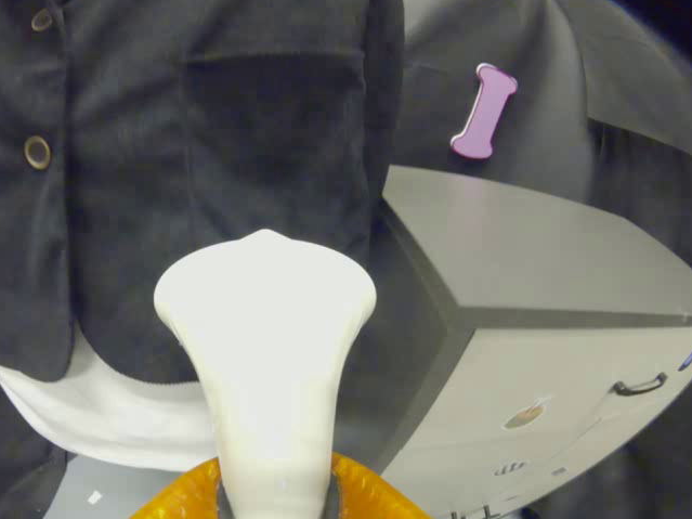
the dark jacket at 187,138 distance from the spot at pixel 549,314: 22 centimetres
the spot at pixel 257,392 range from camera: 11 centimetres
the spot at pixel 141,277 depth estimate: 19 centimetres
